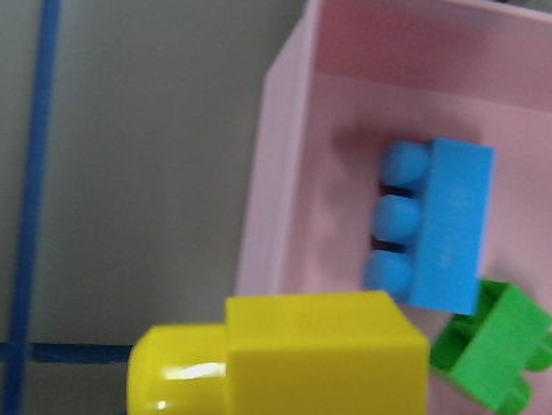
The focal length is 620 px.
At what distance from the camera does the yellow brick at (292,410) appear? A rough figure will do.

12cm

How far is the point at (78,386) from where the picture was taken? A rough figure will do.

33cm

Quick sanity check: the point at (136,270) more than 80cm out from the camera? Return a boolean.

false

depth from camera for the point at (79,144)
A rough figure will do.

34cm

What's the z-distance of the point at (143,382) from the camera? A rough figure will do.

13cm

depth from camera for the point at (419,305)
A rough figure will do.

34cm

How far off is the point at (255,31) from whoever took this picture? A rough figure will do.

37cm

